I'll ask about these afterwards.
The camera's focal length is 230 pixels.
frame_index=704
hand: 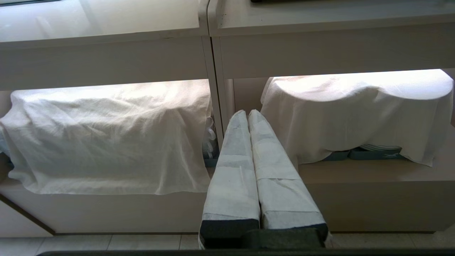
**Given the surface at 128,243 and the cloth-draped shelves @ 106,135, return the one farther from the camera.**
the surface at 128,243

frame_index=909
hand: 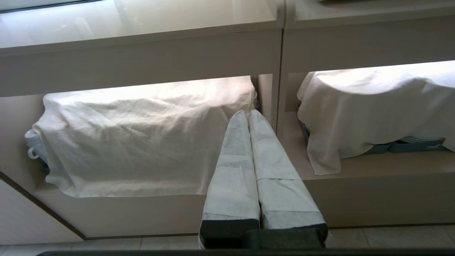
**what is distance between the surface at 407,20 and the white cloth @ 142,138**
708 millimetres

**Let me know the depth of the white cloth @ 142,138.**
743 millimetres

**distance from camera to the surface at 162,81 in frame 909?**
495 millimetres

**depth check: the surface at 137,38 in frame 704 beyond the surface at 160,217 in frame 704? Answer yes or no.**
no

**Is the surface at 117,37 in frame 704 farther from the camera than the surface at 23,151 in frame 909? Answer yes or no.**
no

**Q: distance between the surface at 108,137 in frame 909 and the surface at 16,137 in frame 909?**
295 millimetres

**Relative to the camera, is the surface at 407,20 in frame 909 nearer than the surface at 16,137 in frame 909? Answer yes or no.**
yes

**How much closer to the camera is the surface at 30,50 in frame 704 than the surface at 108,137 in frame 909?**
301 millimetres

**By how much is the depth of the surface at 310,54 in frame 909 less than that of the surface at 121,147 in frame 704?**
301 millimetres

